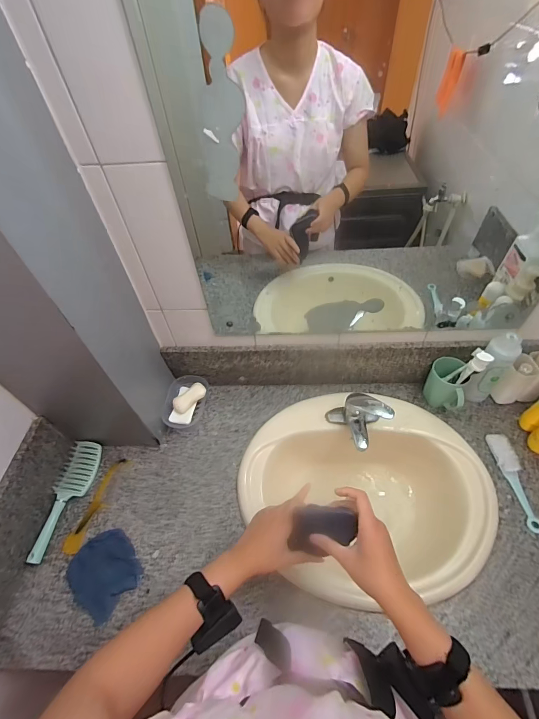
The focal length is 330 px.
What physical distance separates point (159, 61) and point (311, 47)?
697 millimetres

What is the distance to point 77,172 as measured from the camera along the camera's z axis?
51.4 centimetres

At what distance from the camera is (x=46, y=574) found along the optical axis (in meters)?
0.65

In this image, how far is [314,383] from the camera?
2.937ft

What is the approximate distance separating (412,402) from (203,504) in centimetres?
56.3

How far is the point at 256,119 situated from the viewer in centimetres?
95.8

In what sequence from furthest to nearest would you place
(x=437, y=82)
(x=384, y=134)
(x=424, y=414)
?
(x=384, y=134) → (x=437, y=82) → (x=424, y=414)

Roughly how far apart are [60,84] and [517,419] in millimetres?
1072

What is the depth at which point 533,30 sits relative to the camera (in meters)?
0.92

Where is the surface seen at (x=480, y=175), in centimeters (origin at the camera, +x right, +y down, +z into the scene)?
(76.7, -66.9, 121.0)

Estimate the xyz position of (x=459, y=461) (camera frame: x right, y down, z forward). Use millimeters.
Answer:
(418, 225, 733)

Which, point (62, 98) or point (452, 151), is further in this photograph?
point (452, 151)

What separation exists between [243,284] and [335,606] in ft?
3.05

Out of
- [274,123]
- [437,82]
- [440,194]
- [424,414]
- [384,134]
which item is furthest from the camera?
[384,134]

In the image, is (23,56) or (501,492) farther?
(501,492)

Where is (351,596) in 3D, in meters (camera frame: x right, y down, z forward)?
(0.147, 0.427, 0.599)

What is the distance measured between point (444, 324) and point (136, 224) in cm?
73.1

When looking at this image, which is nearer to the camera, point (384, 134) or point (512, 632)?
point (512, 632)

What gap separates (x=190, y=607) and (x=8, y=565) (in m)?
0.43

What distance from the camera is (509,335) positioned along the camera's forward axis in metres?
0.71

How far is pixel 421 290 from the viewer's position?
109.6 cm

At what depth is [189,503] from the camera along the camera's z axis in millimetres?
721

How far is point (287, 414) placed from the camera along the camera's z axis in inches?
33.12
